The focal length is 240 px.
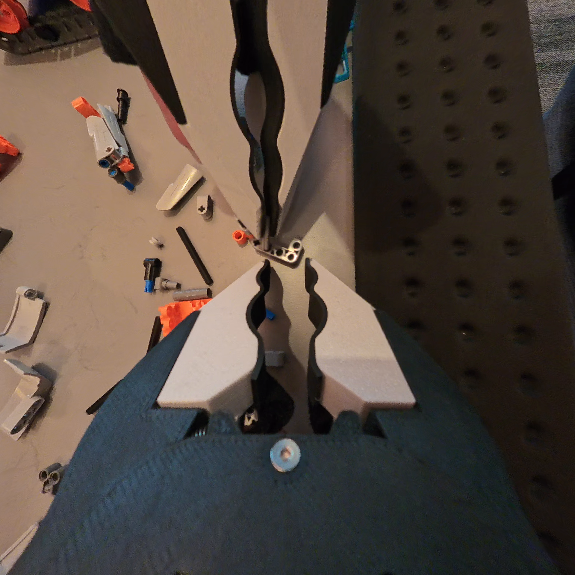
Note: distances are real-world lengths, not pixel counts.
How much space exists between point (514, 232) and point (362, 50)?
144 mm

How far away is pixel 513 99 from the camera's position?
0.429ft

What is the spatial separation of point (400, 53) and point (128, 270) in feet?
0.73

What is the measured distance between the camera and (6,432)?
0.16 m

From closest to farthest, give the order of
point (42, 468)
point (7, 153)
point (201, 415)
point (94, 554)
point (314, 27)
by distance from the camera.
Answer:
point (94, 554), point (201, 415), point (314, 27), point (42, 468), point (7, 153)

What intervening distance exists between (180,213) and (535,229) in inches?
8.18

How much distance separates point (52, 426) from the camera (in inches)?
6.39

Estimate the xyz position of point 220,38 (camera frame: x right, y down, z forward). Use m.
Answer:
(-0.022, -0.082, 0.079)

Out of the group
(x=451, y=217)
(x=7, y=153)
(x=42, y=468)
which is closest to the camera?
(x=451, y=217)

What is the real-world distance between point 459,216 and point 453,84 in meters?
0.08

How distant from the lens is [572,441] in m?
0.10

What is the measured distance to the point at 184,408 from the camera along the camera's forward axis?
0.204 feet

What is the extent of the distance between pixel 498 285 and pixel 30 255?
30.8 centimetres

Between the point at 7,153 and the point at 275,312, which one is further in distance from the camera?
the point at 7,153

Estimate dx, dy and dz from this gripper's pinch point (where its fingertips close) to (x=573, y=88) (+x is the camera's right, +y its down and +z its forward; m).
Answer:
(0.190, -0.117, 0.009)

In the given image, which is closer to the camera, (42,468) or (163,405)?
(163,405)

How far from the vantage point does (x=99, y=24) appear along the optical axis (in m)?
0.08

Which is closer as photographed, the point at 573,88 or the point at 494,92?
the point at 494,92

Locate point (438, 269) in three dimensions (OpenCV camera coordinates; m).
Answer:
(0.077, -0.009, 0.124)

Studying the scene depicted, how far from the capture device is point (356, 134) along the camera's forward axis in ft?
0.50

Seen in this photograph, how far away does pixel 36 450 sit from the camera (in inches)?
6.36

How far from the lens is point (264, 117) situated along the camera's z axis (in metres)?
0.12

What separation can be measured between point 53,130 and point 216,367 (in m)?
0.26

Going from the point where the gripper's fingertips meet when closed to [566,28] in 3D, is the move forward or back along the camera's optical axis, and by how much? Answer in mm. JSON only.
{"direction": "forward", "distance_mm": 756}

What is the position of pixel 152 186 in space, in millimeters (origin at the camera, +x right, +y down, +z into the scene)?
(-100, -75, 179)

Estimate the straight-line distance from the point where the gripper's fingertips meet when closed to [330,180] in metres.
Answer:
0.06

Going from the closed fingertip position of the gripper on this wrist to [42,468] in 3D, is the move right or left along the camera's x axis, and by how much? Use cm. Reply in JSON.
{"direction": "left", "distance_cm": 16.2}
